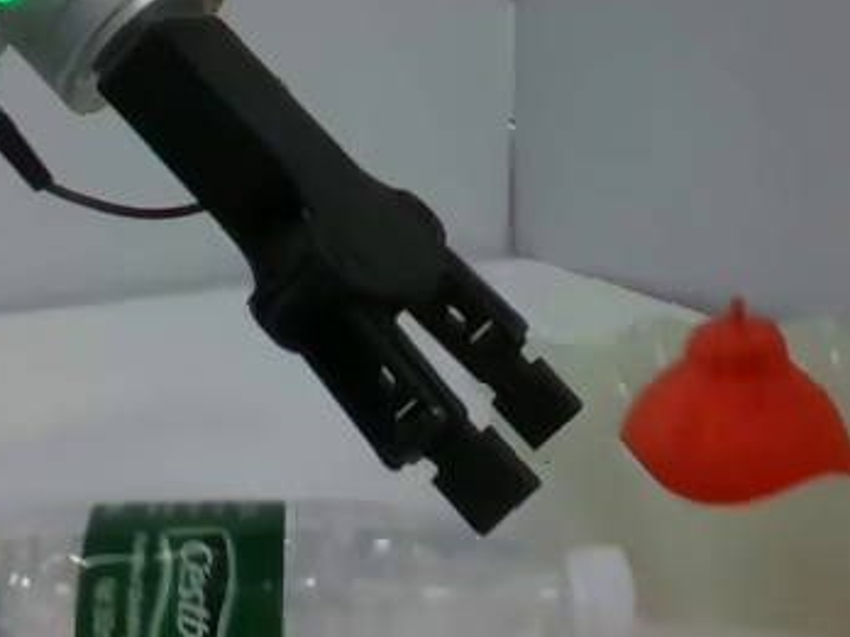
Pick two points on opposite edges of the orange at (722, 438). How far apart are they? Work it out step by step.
True span ~ 6.8 cm
Endpoints: (660, 485), (808, 376)
Apparent span = sqrt((808 - 660)**2 + (485 - 376)**2) = 184 px
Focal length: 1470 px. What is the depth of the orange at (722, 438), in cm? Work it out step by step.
Depth = focal length * true span / apparent span = 1470 * 6.8 / 184 = 54.3 cm
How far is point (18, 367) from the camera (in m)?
0.781
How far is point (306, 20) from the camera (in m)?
0.977
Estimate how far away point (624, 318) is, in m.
0.883
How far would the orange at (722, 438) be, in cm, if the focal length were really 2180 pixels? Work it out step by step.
Depth = focal length * true span / apparent span = 2180 * 6.8 / 184 = 80.6 cm
